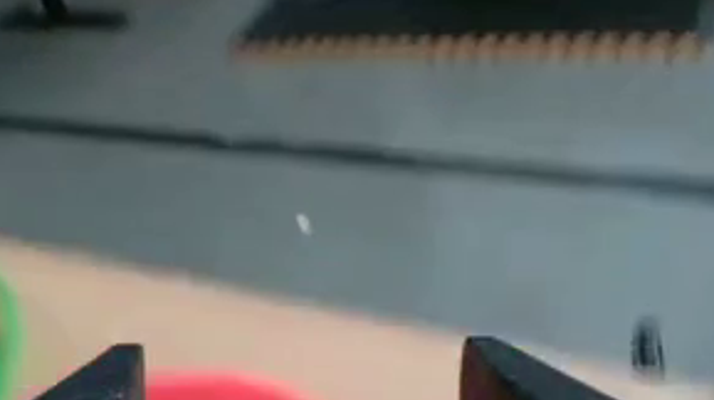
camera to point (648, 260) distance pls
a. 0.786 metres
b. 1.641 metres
b

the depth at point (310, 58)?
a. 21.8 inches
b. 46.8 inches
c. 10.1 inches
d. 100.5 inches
d

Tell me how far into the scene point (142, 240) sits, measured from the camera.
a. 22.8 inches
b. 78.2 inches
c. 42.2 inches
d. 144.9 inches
b

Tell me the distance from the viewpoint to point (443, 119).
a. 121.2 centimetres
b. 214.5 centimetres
b

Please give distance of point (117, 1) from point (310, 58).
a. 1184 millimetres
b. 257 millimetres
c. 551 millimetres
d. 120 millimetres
a

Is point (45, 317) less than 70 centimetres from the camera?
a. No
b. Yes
b

